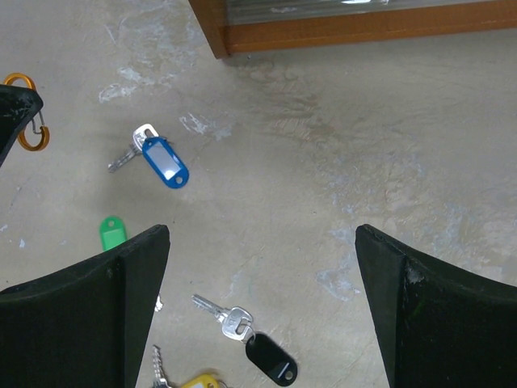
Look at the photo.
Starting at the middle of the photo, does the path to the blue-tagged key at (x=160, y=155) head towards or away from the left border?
towards
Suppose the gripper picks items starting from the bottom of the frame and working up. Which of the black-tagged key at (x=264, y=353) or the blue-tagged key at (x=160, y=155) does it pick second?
the blue-tagged key
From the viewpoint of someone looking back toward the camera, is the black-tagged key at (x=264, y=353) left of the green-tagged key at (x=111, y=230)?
yes
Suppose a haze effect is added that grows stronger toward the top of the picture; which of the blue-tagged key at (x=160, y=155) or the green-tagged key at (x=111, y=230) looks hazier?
the blue-tagged key
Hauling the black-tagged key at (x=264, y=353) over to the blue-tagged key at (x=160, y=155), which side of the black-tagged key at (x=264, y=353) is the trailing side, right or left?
right
